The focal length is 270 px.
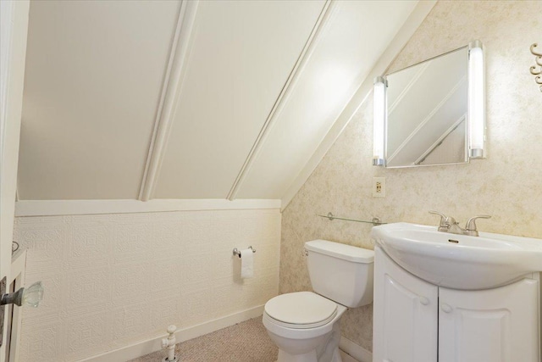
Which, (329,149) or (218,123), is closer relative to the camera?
(218,123)

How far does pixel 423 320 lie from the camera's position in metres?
1.13

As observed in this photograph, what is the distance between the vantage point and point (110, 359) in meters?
1.67

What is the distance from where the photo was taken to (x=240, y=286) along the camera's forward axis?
2.26 metres

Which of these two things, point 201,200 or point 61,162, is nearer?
point 61,162

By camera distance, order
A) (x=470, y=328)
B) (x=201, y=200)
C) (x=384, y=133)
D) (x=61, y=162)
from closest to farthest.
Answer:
(x=470, y=328)
(x=61, y=162)
(x=384, y=133)
(x=201, y=200)

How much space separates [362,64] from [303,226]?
4.25 feet

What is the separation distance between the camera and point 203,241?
2057 millimetres

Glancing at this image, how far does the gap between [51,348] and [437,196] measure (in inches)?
91.3

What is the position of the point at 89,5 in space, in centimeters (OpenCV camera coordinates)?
(-70, -68, 103)

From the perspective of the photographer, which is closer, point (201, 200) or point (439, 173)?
point (439, 173)

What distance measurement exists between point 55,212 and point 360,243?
1.87 metres

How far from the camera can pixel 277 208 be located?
249 cm

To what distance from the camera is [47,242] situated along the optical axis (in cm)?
149

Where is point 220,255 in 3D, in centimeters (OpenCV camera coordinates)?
(-40, 60, 215)

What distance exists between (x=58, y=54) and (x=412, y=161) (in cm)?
182

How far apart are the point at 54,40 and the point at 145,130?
0.53 metres

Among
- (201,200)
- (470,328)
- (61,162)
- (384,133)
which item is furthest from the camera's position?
(201,200)

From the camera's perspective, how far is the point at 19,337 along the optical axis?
1404 mm

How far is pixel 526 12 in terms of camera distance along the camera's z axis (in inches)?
48.5

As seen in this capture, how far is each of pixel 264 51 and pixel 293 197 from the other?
1.31m

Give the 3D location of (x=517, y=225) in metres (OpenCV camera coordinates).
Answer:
(1.13, 0.20, 1.23)

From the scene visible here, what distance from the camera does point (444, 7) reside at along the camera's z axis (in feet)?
4.92
